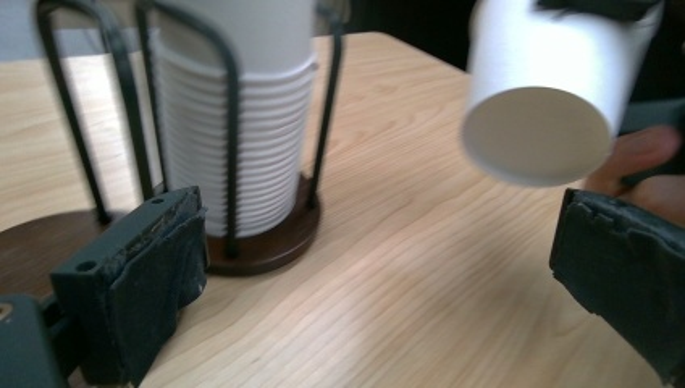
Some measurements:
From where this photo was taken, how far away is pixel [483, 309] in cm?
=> I'd estimate 21.1 cm.
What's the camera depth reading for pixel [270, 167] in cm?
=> Somewhere near 18.2 cm.
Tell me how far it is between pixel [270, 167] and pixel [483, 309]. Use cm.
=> Estimated: 15.2 cm.
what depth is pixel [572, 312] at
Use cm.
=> It's 22.2 cm away.
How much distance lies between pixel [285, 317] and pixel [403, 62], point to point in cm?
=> That's roughly 46.9 cm.
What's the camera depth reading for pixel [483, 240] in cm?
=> Estimated at 26.1 cm.
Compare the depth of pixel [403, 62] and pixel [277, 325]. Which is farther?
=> It's pixel [403, 62].
